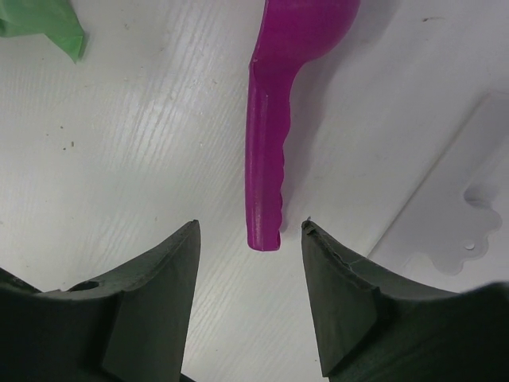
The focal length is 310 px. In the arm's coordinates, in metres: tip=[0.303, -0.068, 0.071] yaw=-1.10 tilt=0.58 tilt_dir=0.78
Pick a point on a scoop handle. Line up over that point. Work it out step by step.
Scoop handle: pixel (264, 183)
Going straight down, the gripper lands at: (262, 200)
Error right in the image ≈ 0.001 m
Error up in the image ≈ 0.011 m
Image right, in the arm's axes = (cos(yaw), sin(yaw)) = (cos(-1.10), sin(-1.10)) = (0.454, -0.891)
Image up, in the arm's axes = (-sin(yaw), cos(yaw)) = (0.891, 0.454)
Move = error right × image right + error up × image up = 0.001 × (0.454, -0.891) + 0.011 × (0.891, 0.454) = (0.010, 0.004) m
Goal = tip + move = (0.303, -0.068) + (0.010, 0.004) = (0.313, -0.064) m
Length of the move = √(0.010² + 0.004²) = 0.011 m
Lined up before moving (within 0.02 m)? 0.011 < 0.02, so yes
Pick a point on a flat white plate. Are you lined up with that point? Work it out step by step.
Flat white plate: pixel (445, 231)
Going straight down, the gripper lands at: (262, 200)
Error right in the image ≈ 0.108 m
Error up in the image ≈ -0.016 m
Image right, in the arm's axes = (cos(yaw), sin(yaw)) = (cos(-1.10), sin(-1.10)) = (0.454, -0.891)
Image up, in the arm's axes = (-sin(yaw), cos(yaw)) = (0.891, 0.454)
Move = error right × image right + error up × image up = 0.108 × (0.454, -0.891) + (-0.016) × (0.891, 0.454) = (0.035, -0.103) m
Goal = tip + move = (0.303, -0.068) + (0.035, -0.103) = (0.338, -0.171) m
Length of the move = √(0.035² + (-0.103)²) = 0.109 m
Lined up (within 0.02 m)? 0.109 ≥ 0.02, so no
